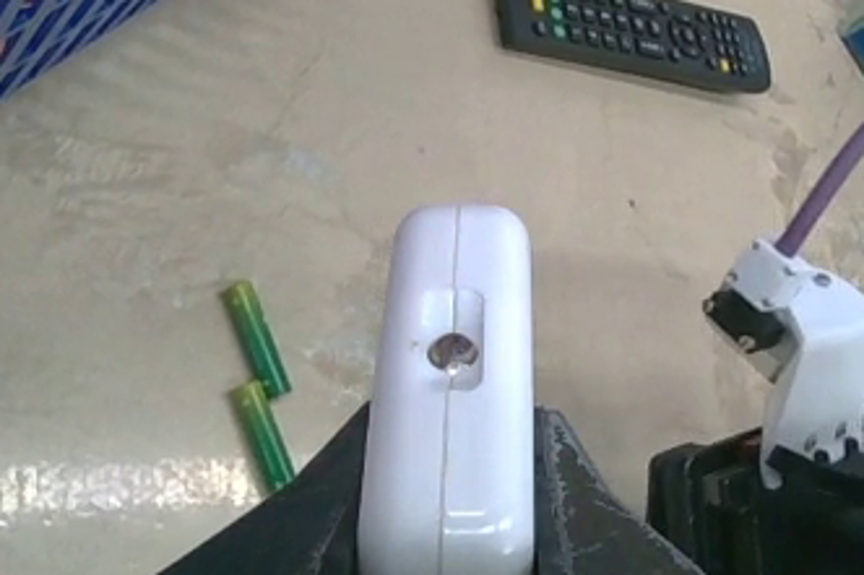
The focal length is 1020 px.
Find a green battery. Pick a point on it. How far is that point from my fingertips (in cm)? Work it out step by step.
Where the fingertips would meet: at (465, 425), depth ~ 14.8 cm
Green battery: at (240, 300), depth ~ 36.2 cm
Forward = object depth - fingertip depth = 36.2 - 14.8 = 21.4 cm
Right of the fingertips ~ -9.2 cm
Down from the fingertips ~ -0.9 cm
Distance = sqrt(forward**2 + right**2 + down**2) = sqrt(21.4**2 + (-9.2)**2 + (-0.9)**2) = 23.3 cm
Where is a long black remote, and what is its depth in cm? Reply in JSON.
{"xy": [571, 16], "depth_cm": 50.8}
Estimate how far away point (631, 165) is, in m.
0.53
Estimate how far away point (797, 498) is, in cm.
33.5
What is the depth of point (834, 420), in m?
0.34
